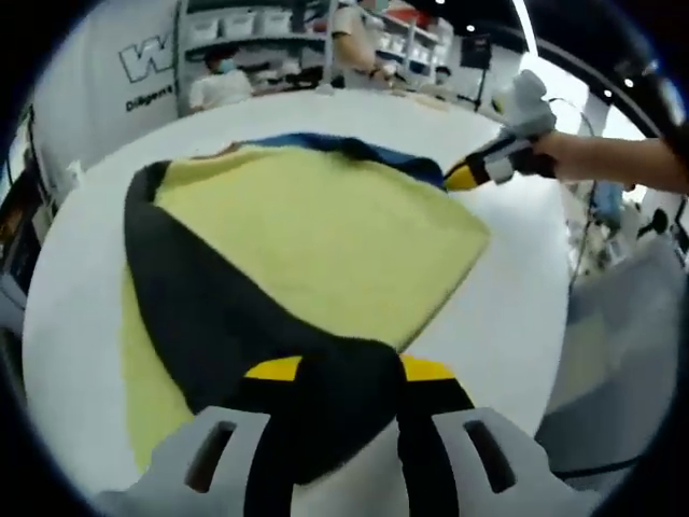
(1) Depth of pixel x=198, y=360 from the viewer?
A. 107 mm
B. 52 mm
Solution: A.
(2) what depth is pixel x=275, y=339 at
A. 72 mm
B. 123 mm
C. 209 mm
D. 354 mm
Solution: B.
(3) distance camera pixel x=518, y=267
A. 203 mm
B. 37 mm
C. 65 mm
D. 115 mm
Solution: A.
